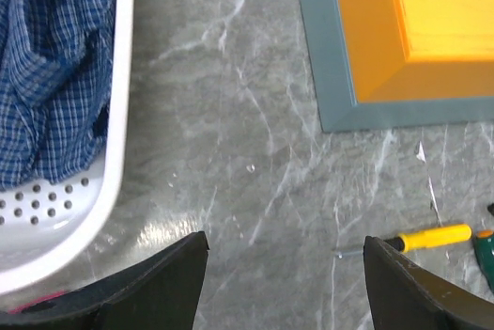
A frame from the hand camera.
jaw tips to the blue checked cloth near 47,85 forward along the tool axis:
12.5 cm.
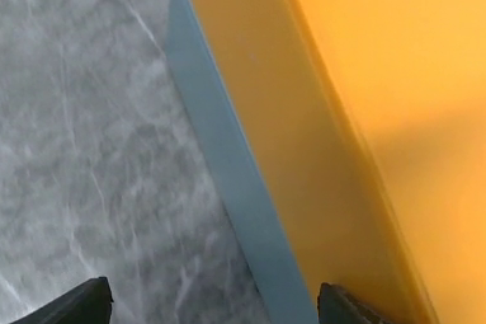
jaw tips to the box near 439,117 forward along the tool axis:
1.7 cm.
